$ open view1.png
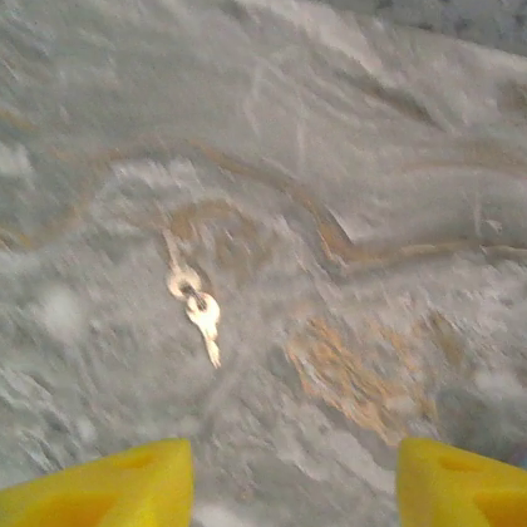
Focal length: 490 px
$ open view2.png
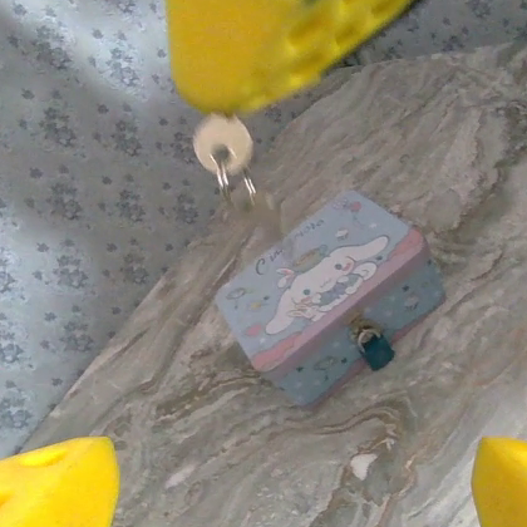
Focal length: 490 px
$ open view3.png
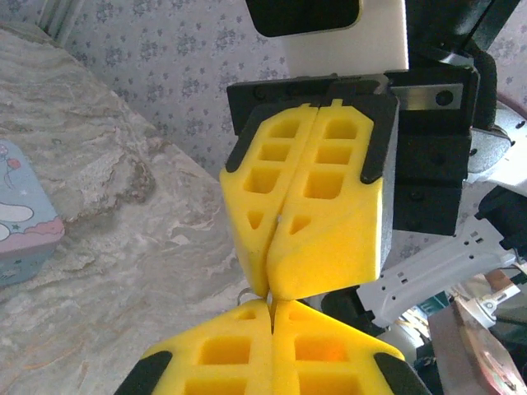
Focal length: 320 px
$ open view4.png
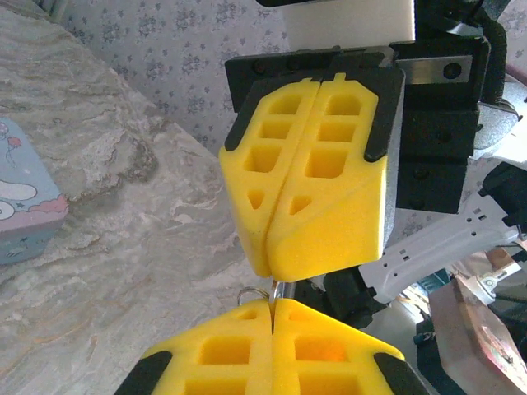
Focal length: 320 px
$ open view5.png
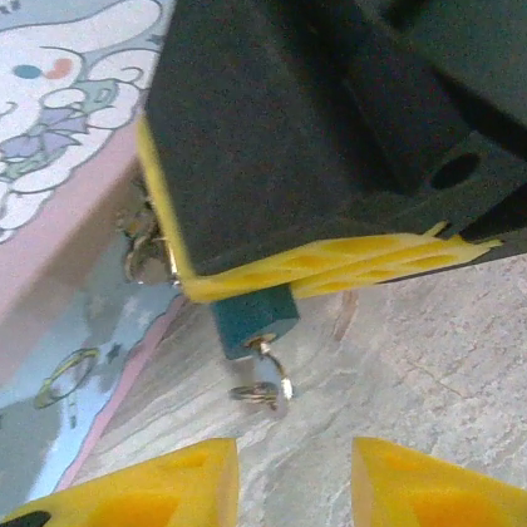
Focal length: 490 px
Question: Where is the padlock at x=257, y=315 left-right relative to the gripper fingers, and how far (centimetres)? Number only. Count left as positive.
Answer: 0.8

